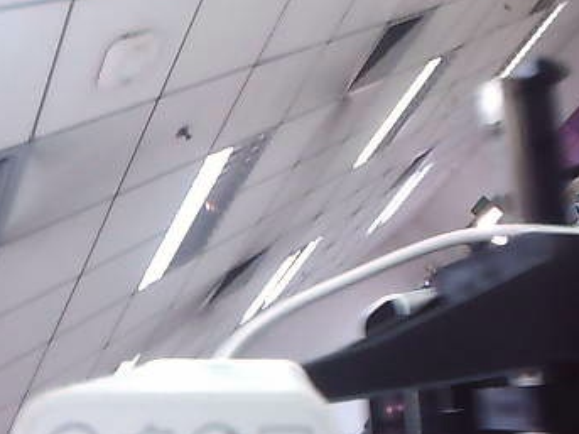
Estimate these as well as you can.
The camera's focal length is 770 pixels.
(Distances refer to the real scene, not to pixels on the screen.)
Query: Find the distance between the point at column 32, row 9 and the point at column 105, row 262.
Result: 189.6 centimeters
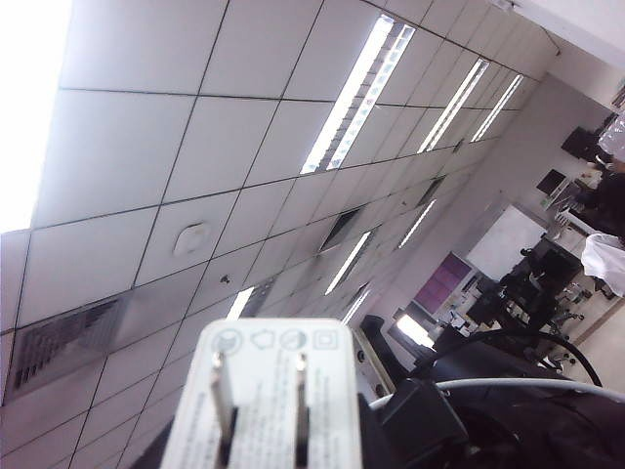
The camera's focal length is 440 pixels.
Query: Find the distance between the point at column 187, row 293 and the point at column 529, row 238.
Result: 598.0 centimeters
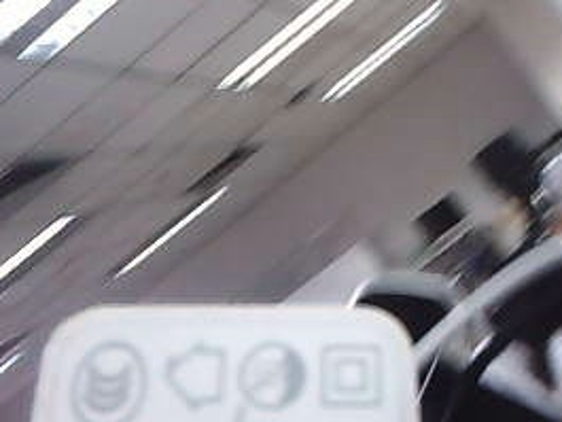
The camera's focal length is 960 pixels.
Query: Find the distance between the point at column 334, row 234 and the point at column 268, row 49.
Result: 217.5 centimeters
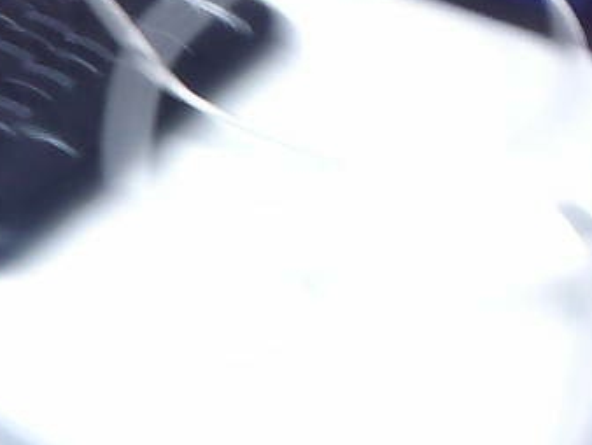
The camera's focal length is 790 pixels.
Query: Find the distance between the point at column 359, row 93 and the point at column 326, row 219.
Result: 6.7 centimeters
